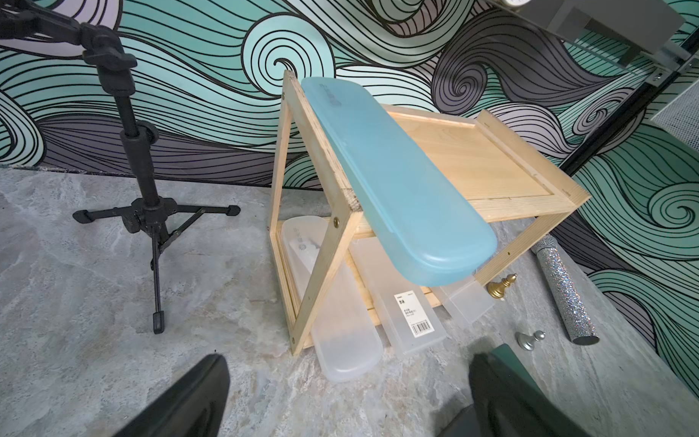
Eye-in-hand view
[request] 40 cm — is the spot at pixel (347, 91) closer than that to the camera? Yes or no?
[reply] yes
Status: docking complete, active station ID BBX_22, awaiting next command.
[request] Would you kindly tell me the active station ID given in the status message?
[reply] The active station ID is BBX_22.
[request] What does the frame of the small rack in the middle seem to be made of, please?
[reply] Light-coloured wood
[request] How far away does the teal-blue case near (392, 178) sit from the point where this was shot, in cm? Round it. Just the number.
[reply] 18
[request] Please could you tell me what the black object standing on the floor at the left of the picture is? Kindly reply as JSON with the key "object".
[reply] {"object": "tripod stand"}
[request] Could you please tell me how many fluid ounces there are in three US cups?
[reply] There are 24 US fluid ounces in three US cups.
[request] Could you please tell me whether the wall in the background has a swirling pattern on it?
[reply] Yes, the wall is covered in a swirling pattern.
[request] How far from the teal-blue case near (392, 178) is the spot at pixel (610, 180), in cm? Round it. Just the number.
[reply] 76
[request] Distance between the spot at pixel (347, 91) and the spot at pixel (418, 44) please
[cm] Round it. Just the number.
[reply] 23
